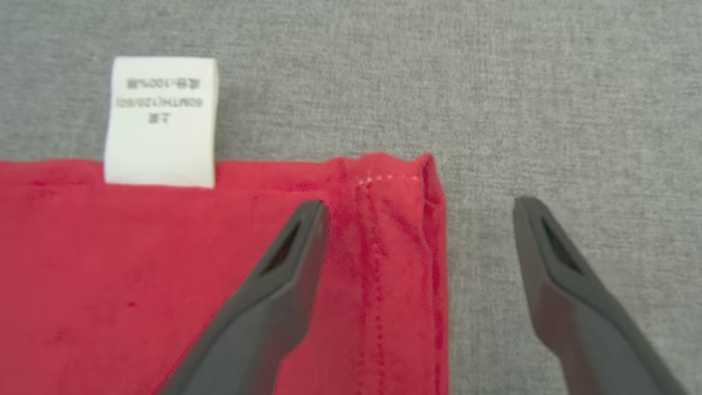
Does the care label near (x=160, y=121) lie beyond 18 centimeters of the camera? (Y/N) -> N
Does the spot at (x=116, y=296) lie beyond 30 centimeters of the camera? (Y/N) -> N
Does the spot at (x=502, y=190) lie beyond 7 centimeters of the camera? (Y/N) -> Y
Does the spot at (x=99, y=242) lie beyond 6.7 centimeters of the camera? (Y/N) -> Y
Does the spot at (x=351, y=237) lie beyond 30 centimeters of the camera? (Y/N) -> N
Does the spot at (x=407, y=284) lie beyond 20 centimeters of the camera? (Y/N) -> N
